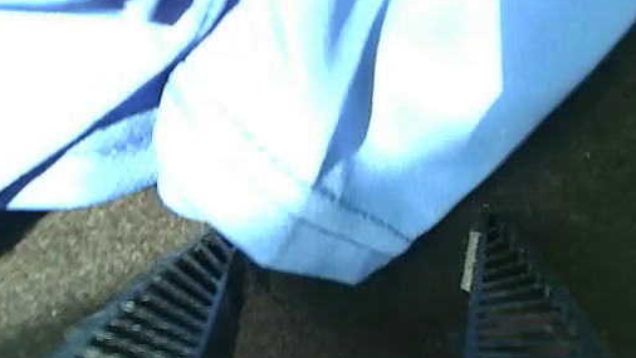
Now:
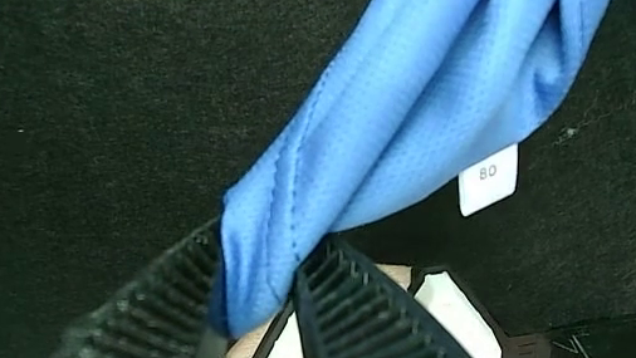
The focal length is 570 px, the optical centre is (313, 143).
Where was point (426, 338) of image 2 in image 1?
on the gripper
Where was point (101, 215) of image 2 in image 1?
out of view
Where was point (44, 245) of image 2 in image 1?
out of view
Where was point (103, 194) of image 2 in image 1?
out of view
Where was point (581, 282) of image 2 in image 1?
out of view
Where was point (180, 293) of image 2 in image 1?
on the gripper
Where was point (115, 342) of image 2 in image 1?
on the gripper
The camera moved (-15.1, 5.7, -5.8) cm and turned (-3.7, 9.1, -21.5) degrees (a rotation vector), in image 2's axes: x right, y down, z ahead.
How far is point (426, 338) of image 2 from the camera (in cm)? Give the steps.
In image 1: it moves with the camera, so can't triangulate
Depth by eye ≈ 9.3 cm
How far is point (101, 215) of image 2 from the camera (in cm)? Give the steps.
In image 1: out of view, so can't triangulate
Depth by eye ≈ 22.5 cm
